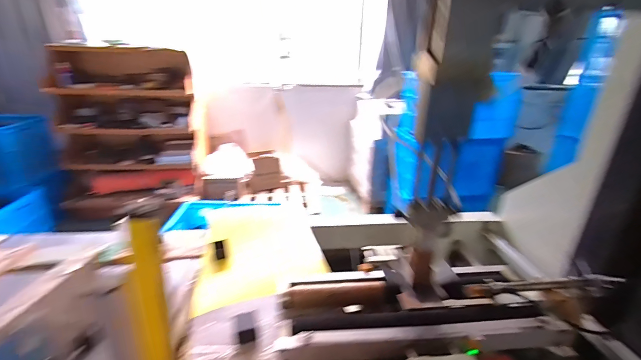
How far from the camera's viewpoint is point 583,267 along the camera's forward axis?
0.702 meters

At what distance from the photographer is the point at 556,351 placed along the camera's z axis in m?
0.697

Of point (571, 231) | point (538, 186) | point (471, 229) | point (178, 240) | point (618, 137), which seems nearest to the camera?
point (618, 137)

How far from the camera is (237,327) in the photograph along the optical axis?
2.073ft

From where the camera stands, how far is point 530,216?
1025mm

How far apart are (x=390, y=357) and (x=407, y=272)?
16.0 cm

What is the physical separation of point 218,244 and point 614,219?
1084mm

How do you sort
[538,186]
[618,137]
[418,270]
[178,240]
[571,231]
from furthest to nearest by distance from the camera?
[178,240]
[538,186]
[571,231]
[618,137]
[418,270]

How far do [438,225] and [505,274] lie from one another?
424 millimetres

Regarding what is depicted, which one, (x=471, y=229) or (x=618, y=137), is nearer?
(x=618, y=137)

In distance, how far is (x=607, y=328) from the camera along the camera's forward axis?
0.720 meters

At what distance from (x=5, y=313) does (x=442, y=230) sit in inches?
48.90

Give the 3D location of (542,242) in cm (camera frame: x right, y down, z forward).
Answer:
(70.7, 19.9, 100.3)

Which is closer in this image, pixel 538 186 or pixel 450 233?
pixel 538 186

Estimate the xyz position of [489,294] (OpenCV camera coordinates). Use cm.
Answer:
(36.2, 24.5, 67.4)

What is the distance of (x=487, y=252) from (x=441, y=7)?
87.8cm

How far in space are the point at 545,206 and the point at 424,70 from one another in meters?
0.725

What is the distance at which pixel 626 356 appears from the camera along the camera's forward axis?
64.8 centimetres

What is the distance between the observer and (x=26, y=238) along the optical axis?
134.8 centimetres

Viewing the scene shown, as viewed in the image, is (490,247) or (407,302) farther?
(490,247)

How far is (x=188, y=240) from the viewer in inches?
57.11

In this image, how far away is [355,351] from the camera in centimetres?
57.6

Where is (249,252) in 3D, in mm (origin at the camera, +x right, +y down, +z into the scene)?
(-210, 216, 929)
